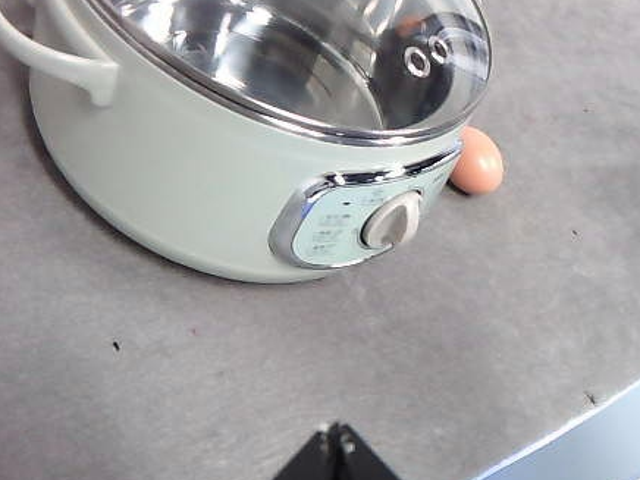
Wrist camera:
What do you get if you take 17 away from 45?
Taking 17 away from 45 leaves 28.

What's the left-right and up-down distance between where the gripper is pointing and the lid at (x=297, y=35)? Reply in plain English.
0.027 m to the left and 0.090 m up in the tool frame.

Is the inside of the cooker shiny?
Yes, its metal interior is shiny and reflects light.

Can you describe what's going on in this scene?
A pale green electric cooking pot with a shiny metal interior sits on a grey surface, with a brown egg beside it. The tip of a dark gripper shows at the bottom edge, and a pale bluish area is visible past the surface's edge in the lower right corner.

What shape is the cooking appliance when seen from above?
Round

